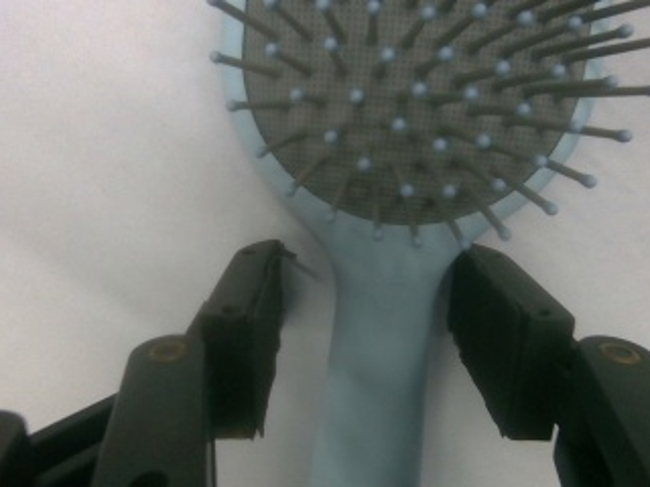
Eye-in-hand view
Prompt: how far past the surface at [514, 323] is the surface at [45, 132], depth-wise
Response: 3.5 centimeters

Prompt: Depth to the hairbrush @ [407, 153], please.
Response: 8.2 centimeters

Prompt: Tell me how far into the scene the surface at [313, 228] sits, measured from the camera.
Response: 8.8 centimeters

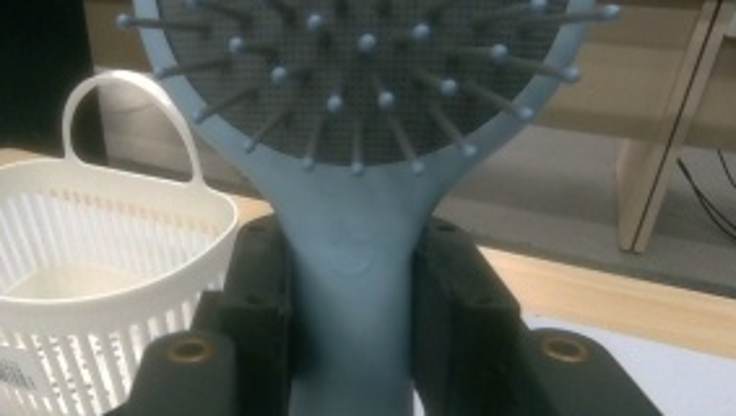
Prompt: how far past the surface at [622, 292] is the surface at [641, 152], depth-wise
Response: 134.3 centimeters

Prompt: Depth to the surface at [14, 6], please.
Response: 129.1 centimeters

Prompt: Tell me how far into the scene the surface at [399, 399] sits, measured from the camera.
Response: 9.3 centimeters

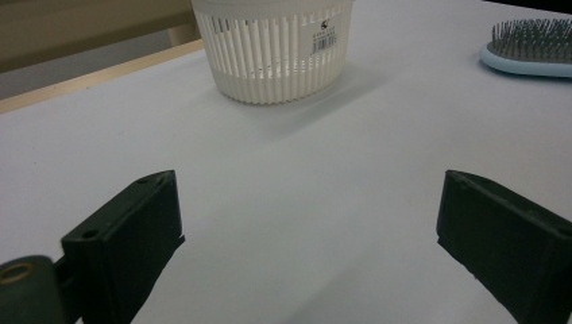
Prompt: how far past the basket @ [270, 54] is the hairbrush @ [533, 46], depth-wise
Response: 5.9 centimeters

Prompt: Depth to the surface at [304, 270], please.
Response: 17.0 centimeters

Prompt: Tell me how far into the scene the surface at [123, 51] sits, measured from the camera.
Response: 157.5 centimeters

